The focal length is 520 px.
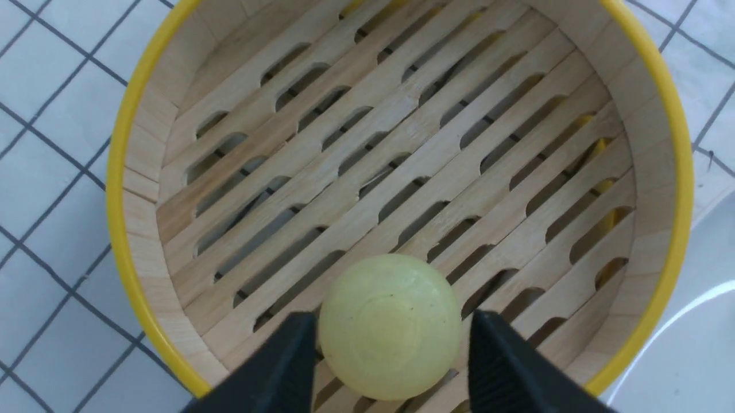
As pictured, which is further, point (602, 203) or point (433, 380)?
point (602, 203)

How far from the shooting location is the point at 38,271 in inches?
10.23

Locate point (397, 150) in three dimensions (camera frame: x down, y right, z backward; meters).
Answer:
(-0.029, 0.012, -0.238)

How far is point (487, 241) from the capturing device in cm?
22.9

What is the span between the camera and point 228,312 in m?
0.225

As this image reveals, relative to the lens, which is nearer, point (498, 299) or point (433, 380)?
point (433, 380)

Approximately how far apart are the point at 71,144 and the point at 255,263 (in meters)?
0.128

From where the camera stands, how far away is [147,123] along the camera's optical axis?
0.215 meters

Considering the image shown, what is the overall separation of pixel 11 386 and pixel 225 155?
6.03 inches

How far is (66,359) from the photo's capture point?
0.822 ft

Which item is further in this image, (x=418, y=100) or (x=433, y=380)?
(x=418, y=100)

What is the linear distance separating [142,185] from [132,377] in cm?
9.8

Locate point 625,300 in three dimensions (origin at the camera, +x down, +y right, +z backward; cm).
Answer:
(3.5, 10.2, -20.9)

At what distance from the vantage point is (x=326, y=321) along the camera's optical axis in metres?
0.202

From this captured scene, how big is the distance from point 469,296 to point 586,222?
61 millimetres

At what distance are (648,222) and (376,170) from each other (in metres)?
0.114

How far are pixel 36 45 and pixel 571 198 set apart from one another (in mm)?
291

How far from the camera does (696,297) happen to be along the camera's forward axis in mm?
244

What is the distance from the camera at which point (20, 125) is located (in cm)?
27.6

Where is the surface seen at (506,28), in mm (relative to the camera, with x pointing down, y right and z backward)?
(-85, 62, -240)

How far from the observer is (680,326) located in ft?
0.793

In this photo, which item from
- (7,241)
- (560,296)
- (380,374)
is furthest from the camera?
(7,241)

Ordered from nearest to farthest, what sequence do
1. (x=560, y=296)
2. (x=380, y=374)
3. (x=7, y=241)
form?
(x=380, y=374) → (x=560, y=296) → (x=7, y=241)
